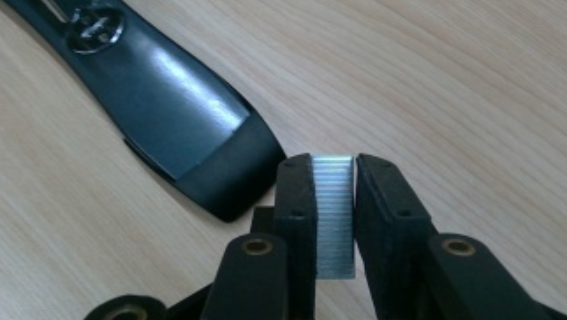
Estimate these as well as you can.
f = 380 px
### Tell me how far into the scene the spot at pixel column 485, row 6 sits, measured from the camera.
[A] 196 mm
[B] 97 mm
[A] 196 mm

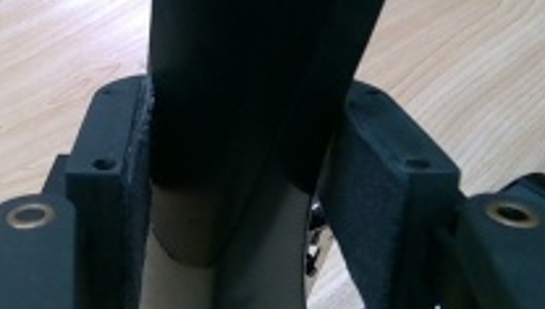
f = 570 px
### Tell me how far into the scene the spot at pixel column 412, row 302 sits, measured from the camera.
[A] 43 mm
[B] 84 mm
[B] 84 mm

